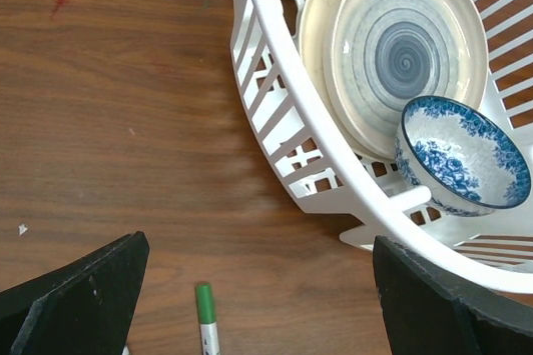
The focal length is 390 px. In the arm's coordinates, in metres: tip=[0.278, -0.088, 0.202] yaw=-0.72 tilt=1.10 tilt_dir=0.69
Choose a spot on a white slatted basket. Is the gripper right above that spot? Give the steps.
White slatted basket: at (312, 166)
Going straight down, the gripper lands at: (198, 259)
Gap right in the image ≈ 0.058 m
Gap up in the image ≈ 0.057 m
Image right, in the arm's axes = (cos(yaw), sin(yaw)) = (cos(-0.72), sin(-0.72)) = (0.752, -0.659)
Image up, in the arm's axes = (-sin(yaw), cos(yaw)) = (0.659, 0.752)
Move = gap right × image right + gap up × image up = 0.058 × (0.752, -0.659) + 0.057 × (0.659, 0.752) = (0.081, 0.005) m
New position = tip + move = (0.278, -0.088) + (0.081, 0.005) = (0.359, -0.083) m
Distance to move = √(0.081² + 0.005²) = 0.081 m
Lined up (within 0.02 m)? 0.081 ≥ 0.02, so no
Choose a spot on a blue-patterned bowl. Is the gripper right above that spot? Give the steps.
Blue-patterned bowl: at (452, 151)
Going straight down, the gripper lands at: (198, 259)
Gap right in the image ≈ 0.226 m
Gap up in the image ≈ 0.101 m
Image right, in the arm's axes = (cos(yaw), sin(yaw)) = (cos(-0.72), sin(-0.72)) = (0.752, -0.659)
Image up, in the arm's axes = (-sin(yaw), cos(yaw)) = (0.659, 0.752)
Move = gap right × image right + gap up × image up = 0.226 × (0.752, -0.659) + 0.101 × (0.659, 0.752) = (0.237, -0.073) m
New position = tip + move = (0.278, -0.088) + (0.237, -0.073) = (0.515, -0.161) m
Distance to move = √(0.237² + (-0.073)²) = 0.248 m
Lined up (within 0.02 m)? 0.248 ≥ 0.02, so no
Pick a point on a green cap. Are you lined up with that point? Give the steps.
Green cap: at (203, 291)
Going straight down, the gripper lands at: (198, 259)
Gap right in the image ≈ 0.005 m
Gap up in the image ≈ -0.026 m
Image right, in the arm's axes = (cos(yaw), sin(yaw)) = (cos(-0.72), sin(-0.72)) = (0.752, -0.659)
Image up, in the arm's axes = (-sin(yaw), cos(yaw)) = (0.659, 0.752)
Move = gap right × image right + gap up × image up = 0.005 × (0.752, -0.659) + (-0.026) × (0.659, 0.752) = (-0.013, -0.023) m
New position = tip + move = (0.278, -0.088) + (-0.013, -0.023) = (0.265, -0.111) m
Distance to move = √((-0.013)² + (-0.023)²) = 0.026 m
Lined up (within 0.02 m)? 0.026 ≥ 0.02, so no
